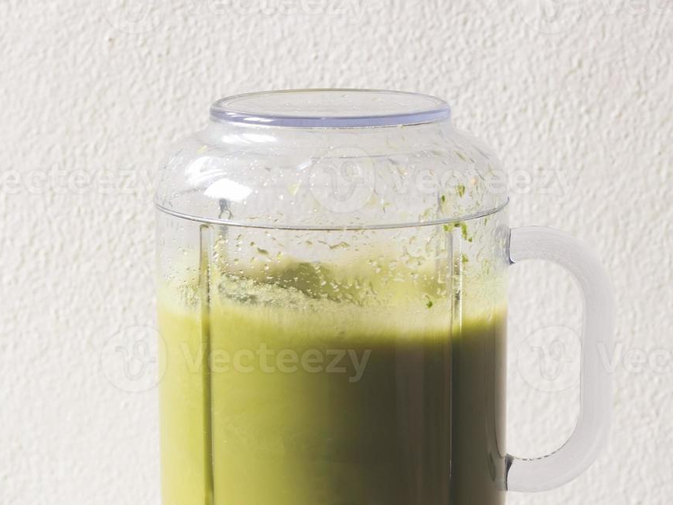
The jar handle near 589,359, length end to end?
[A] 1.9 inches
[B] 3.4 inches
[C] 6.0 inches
[B] 3.4 inches
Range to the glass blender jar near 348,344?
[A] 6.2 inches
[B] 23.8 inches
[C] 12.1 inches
[B] 23.8 inches
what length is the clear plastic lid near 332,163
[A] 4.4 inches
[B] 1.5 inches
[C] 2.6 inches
[A] 4.4 inches
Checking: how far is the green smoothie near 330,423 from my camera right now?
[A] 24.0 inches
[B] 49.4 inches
[A] 24.0 inches
